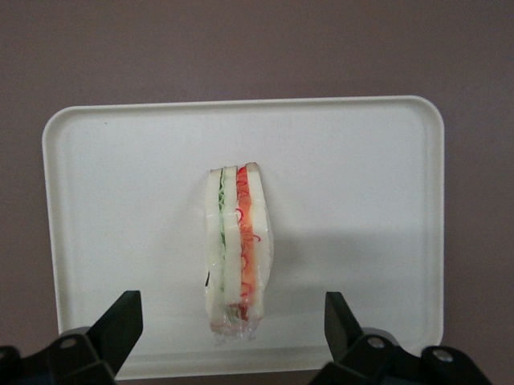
- How far do the arm's fingertips sit from the sandwich (inches)? Leave out the unit.
= 2.7
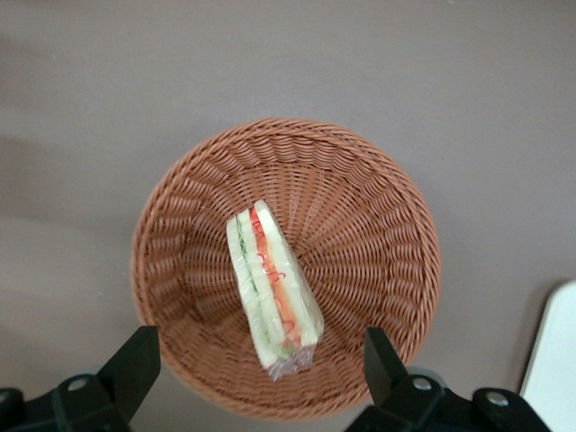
- How far do the arm's fingertips sit from the sandwich (inches)? Leave out the unit.
= 4.8
